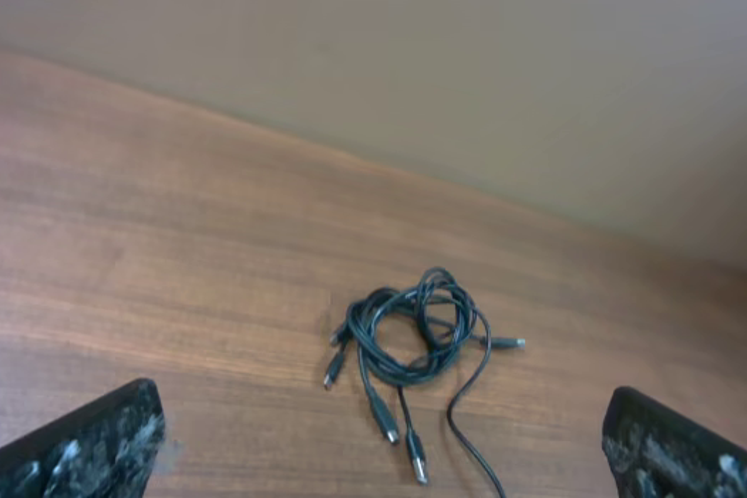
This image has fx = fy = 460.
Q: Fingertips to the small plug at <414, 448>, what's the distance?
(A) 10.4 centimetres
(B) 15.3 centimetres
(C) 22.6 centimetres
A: C
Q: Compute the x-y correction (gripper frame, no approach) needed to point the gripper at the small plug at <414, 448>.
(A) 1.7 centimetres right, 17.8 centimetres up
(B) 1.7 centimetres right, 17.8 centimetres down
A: B
